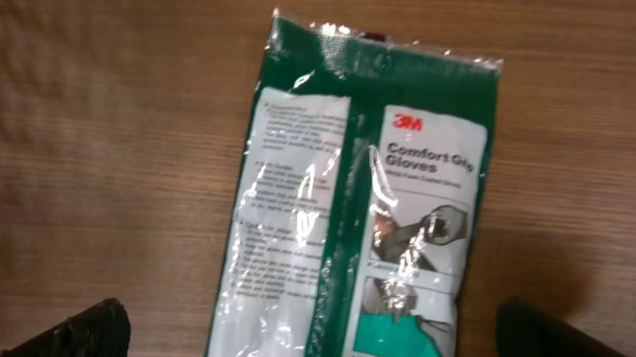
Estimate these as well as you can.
Q: Does the package at (371,132) lie closer than 12 inches to the tips of the claw? (Y/N)
A: Y.
